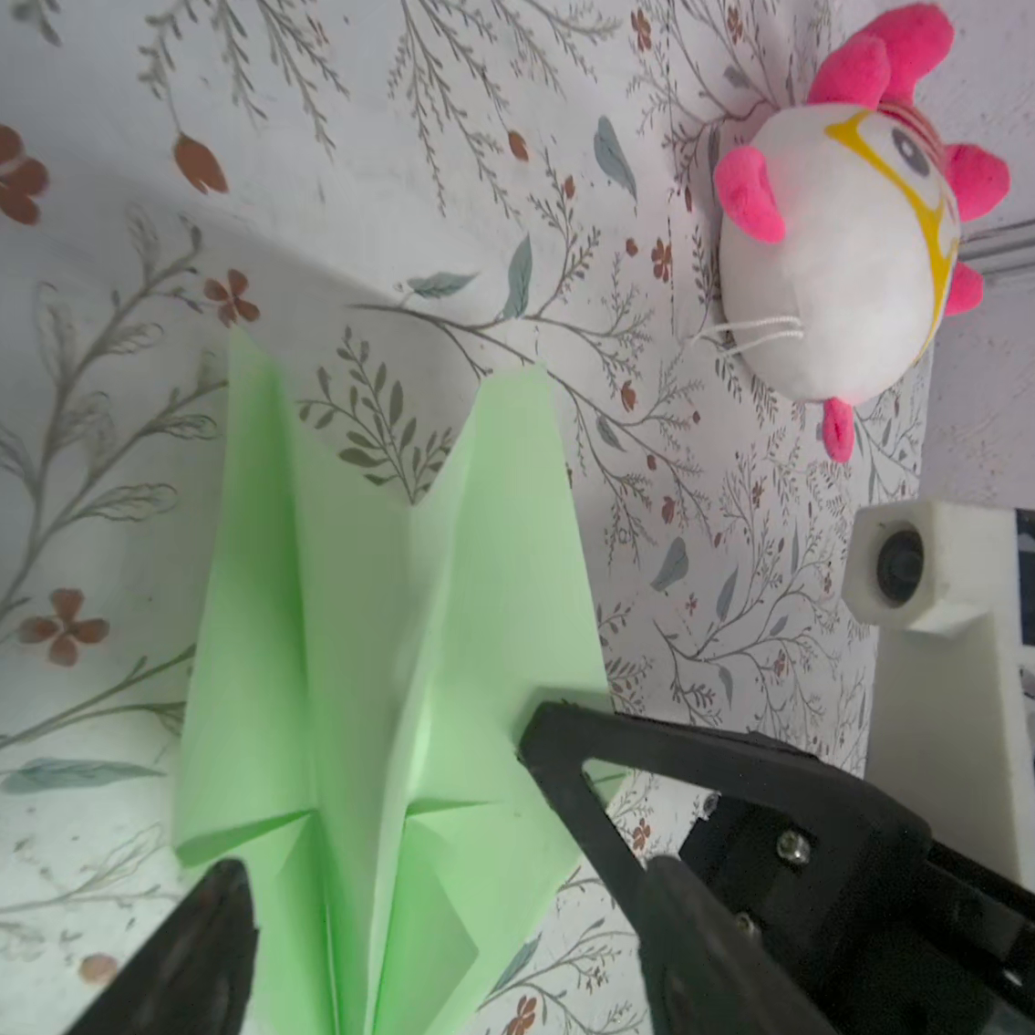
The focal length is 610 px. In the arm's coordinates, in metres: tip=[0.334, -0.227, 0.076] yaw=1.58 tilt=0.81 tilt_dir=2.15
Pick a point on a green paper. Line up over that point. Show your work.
Green paper: at (367, 860)
Going straight down, the gripper lands at: (259, 761)
Offset right in the image ≈ 0.018 m
Offset up in the image ≈ -0.023 m
Image right, in the arm's axes = (cos(yaw), sin(yaw)) = (cos(1.58), sin(1.58)) = (-0.009, 1.000)
Image up, in the arm's axes = (-sin(yaw), cos(yaw)) = (-1.000, -0.009)
Move = offset right × image right + offset up × image up = 0.018 × (-0.009, 1.000) + (-0.023) × (-1.000, -0.009) = (0.023, 0.018) m
Goal = tip + move = (0.334, -0.227) + (0.023, 0.018) = (0.357, -0.209) m
Distance to move = √(0.023² + 0.018²) = 0.029 m
Lined up before the move (within 0.02 m)? 0.029 ≥ 0.02, so no
